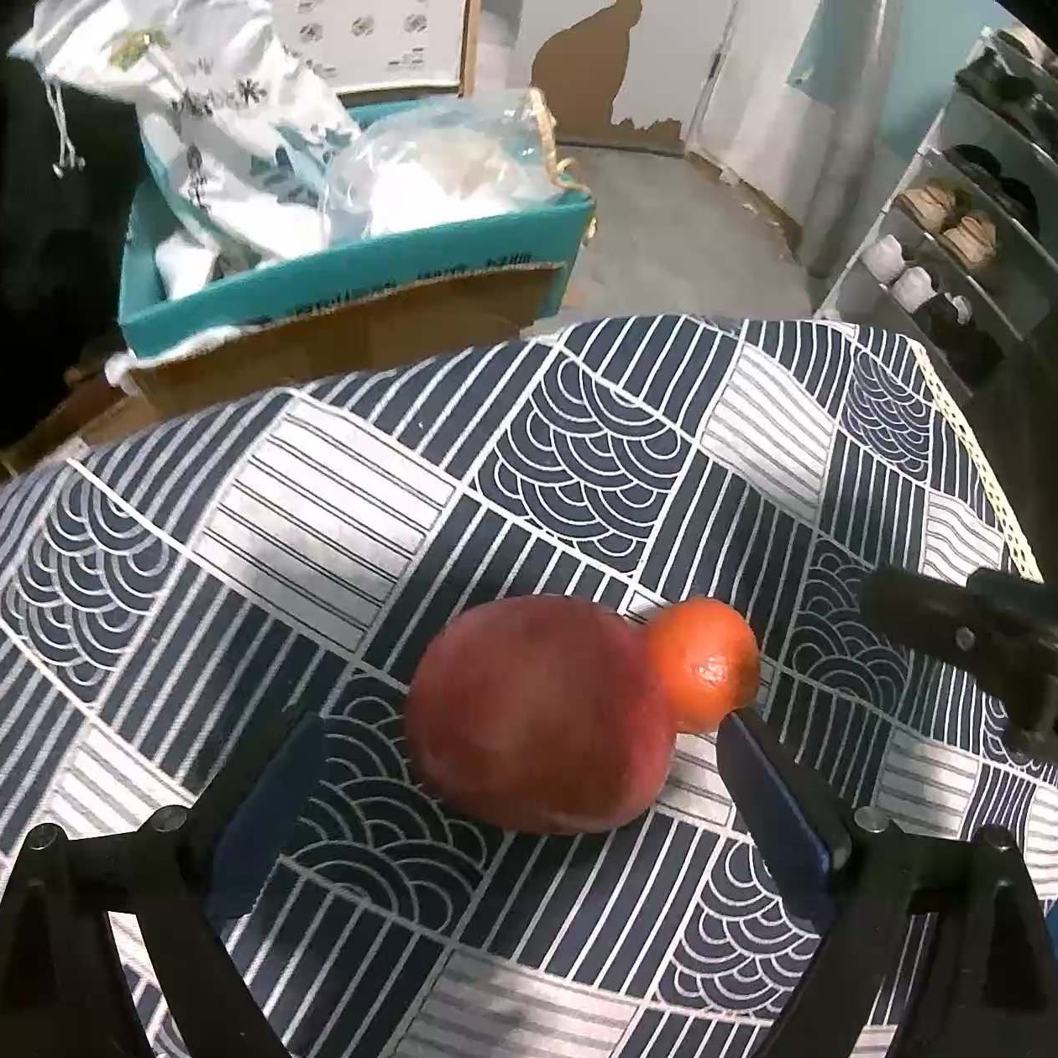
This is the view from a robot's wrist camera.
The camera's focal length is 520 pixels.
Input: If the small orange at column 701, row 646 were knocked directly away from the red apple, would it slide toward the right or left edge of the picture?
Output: right
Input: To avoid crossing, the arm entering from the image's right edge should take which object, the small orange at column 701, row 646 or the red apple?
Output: the small orange
